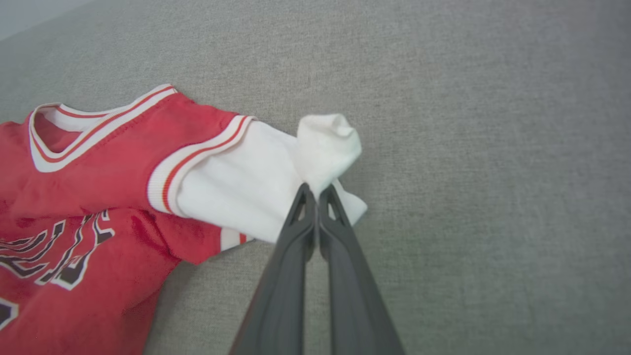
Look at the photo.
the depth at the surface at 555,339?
The distance between the lens and the surface at 555,339 is 10.1 cm.
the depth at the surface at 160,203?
The distance between the lens and the surface at 160,203 is 13.3 cm.
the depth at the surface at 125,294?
The distance between the lens and the surface at 125,294 is 12.2 cm.
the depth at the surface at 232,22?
The distance between the lens and the surface at 232,22 is 21.3 cm.
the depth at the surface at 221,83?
The distance between the lens and the surface at 221,83 is 18.8 cm.
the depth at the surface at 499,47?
The distance between the lens and the surface at 499,47 is 15.2 cm.
